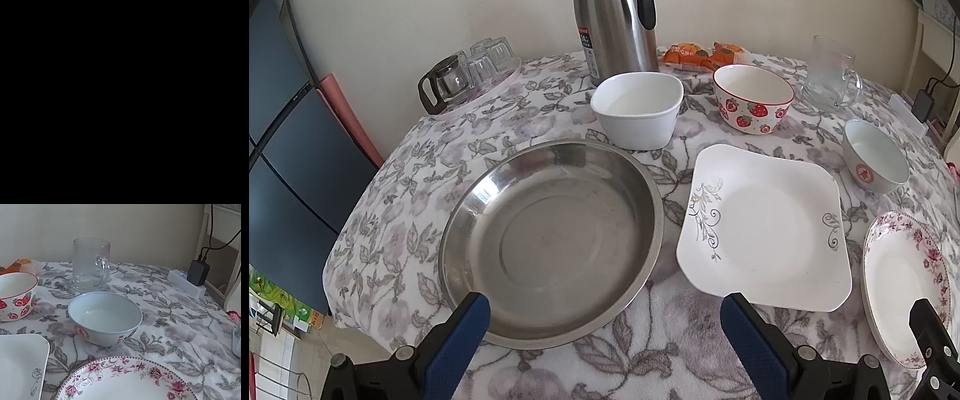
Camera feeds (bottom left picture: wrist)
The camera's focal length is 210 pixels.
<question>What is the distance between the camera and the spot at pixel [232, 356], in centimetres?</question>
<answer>Approx. 36.4 cm.</answer>
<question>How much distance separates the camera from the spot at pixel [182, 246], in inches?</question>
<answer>Approx. 29.3 in.</answer>
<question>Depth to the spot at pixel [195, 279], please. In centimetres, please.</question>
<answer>Approx. 54.9 cm.</answer>
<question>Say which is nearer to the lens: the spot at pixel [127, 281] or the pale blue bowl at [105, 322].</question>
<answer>The pale blue bowl at [105, 322].</answer>
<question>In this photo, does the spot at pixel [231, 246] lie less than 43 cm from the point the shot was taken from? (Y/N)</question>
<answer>N.</answer>
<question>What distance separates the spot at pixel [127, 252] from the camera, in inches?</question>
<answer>Approx. 28.1 in.</answer>
